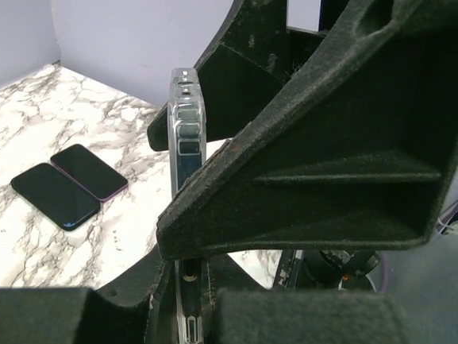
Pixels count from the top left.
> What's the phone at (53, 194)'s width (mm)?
around 78 mm
